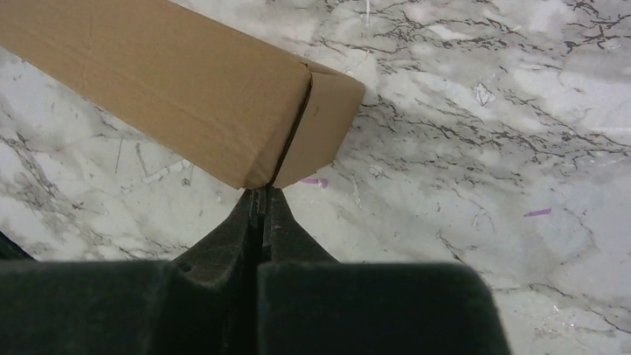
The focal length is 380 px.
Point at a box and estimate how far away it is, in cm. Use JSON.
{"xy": [241, 105], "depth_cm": 13.4}
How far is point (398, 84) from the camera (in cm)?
21.1
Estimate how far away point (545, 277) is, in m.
0.190
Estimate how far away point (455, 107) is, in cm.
20.0
